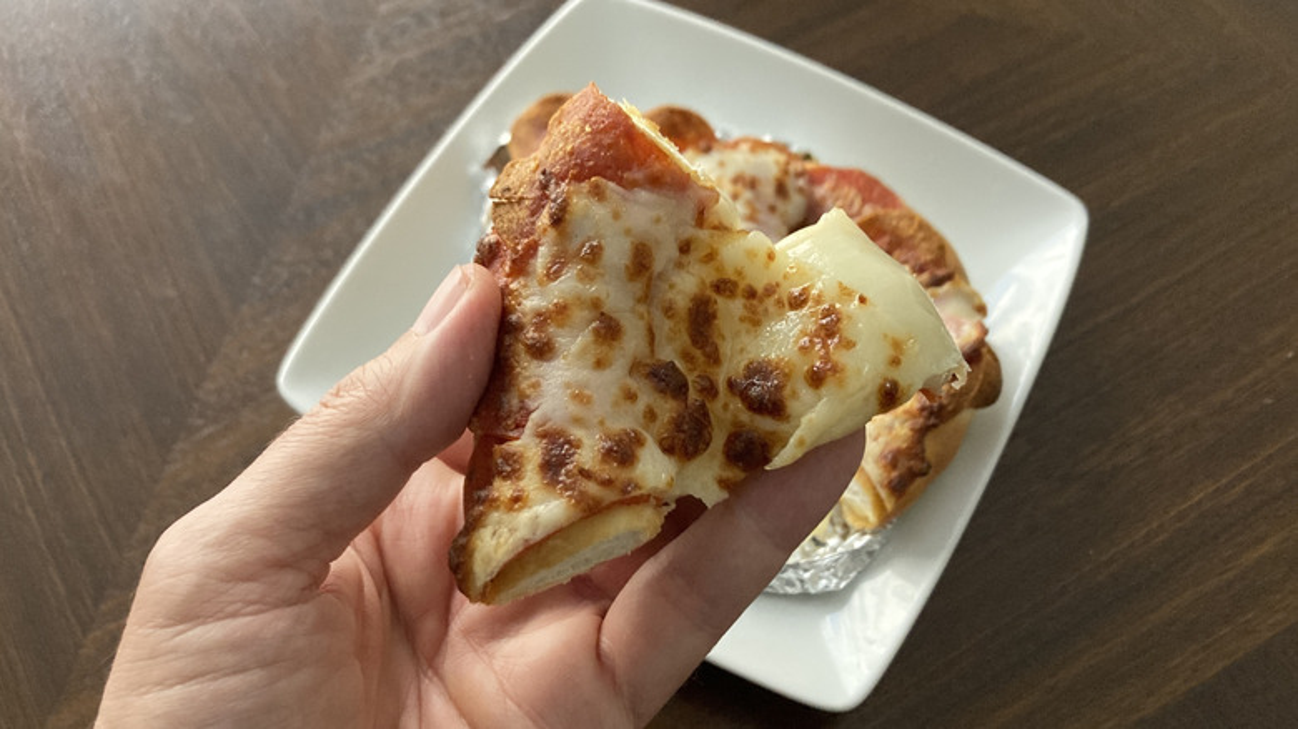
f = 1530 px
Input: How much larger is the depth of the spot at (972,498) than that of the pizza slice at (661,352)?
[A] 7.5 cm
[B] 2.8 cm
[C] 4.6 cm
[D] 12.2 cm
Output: [D]
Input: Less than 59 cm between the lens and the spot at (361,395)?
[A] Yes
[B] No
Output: [A]
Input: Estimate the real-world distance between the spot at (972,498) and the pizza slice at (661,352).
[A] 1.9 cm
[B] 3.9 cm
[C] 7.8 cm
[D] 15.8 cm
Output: [D]
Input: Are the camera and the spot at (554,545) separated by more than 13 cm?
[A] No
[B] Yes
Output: [B]
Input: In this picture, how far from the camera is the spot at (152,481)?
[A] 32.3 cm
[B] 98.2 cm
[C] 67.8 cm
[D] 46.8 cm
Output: [D]
